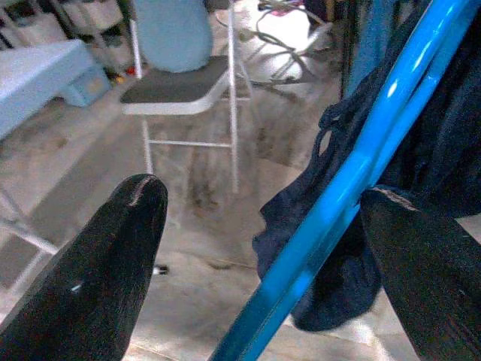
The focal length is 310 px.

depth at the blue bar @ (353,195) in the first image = 108 mm
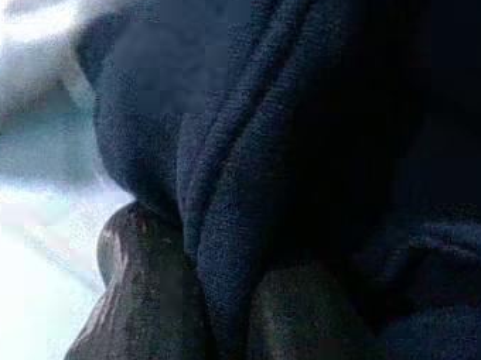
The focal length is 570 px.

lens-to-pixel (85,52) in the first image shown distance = 569 mm
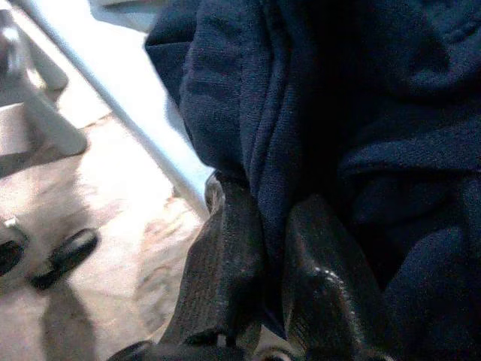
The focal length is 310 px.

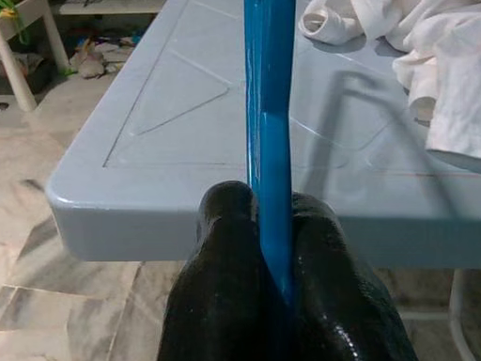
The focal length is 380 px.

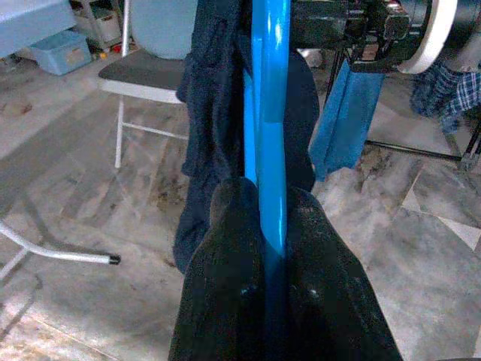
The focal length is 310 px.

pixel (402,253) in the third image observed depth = 90 mm
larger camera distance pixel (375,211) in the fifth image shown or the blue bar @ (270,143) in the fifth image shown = Pixel (375,211) in the fifth image shown
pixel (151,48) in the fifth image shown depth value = 1076 mm
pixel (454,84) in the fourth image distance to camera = 217 mm
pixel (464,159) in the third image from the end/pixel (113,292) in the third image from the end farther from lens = Pixel (113,292) in the third image from the end
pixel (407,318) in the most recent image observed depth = 859 mm
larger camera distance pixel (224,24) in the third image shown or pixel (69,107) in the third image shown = Pixel (69,107) in the third image shown
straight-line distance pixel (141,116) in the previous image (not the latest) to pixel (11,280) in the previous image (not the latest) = 1021 mm
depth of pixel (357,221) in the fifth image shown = 1088 mm
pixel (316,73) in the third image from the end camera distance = 70 mm
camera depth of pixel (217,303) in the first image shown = 919 mm
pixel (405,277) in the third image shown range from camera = 82 mm
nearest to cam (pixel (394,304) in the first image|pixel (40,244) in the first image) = Pixel (394,304) in the first image
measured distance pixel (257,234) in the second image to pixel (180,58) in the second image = 27 mm
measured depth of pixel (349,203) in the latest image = 1148 mm
